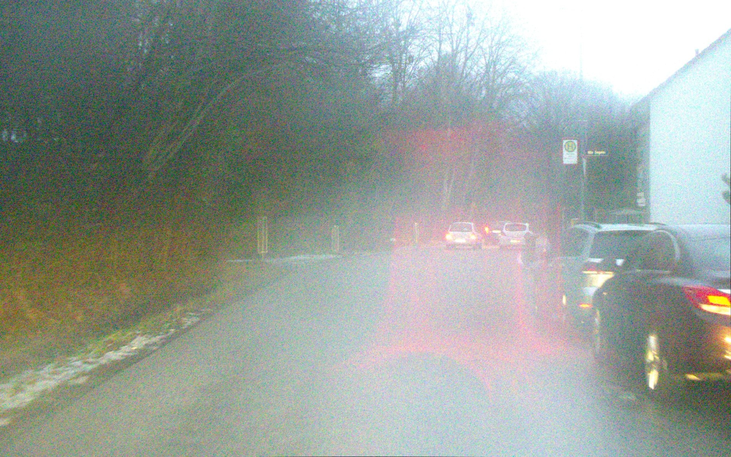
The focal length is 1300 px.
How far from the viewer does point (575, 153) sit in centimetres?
3735

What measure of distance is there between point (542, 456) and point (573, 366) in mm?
4805

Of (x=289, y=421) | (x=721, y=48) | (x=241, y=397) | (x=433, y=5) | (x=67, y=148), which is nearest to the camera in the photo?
(x=289, y=421)

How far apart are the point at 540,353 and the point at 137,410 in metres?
5.67

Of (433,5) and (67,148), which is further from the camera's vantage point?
(433,5)

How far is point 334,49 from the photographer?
22.8m

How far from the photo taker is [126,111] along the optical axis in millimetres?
23487

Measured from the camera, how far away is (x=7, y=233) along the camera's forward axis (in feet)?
57.5

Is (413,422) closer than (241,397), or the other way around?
(413,422)

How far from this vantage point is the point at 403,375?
39.5ft

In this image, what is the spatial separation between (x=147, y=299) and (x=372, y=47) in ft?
22.6

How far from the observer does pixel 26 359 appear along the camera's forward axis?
15160 millimetres

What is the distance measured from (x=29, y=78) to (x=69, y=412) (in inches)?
317

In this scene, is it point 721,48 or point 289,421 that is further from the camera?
point 721,48

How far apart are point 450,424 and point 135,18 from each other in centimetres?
1422

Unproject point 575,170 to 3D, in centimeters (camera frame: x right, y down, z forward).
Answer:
(610, -151, 3745)

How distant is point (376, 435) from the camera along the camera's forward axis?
8.76m

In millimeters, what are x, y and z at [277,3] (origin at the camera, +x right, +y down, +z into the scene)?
(-1602, -4106, 24446)

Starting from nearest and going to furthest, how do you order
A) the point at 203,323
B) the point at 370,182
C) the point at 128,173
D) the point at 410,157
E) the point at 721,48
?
the point at 203,323, the point at 128,173, the point at 721,48, the point at 370,182, the point at 410,157

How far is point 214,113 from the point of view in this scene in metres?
26.1

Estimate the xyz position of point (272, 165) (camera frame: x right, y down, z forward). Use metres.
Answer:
(-3.46, -2.23, 49.80)

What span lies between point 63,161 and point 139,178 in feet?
16.2

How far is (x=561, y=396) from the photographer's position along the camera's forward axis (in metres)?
10.7
